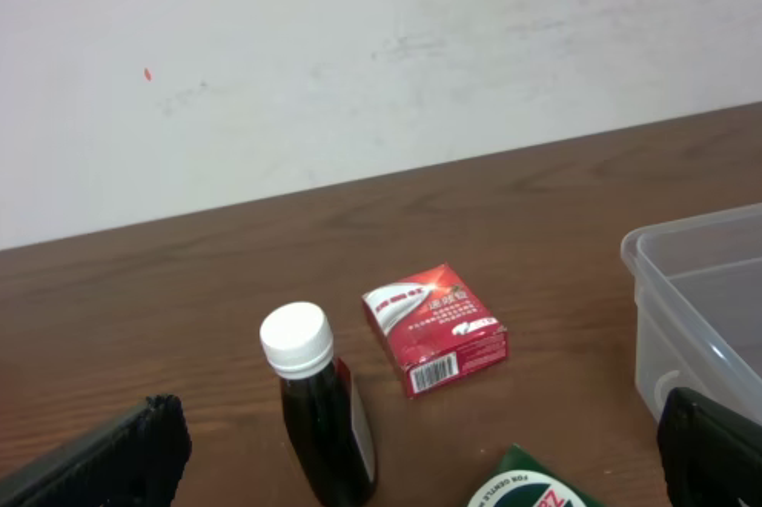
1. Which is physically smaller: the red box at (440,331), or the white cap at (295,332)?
the white cap
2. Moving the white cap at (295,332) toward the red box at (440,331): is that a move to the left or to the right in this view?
right
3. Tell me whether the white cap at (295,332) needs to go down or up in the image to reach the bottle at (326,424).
down
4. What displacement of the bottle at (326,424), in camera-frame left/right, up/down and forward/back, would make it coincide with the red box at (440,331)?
right: 58 mm, up: 28 mm, forward: 86 mm
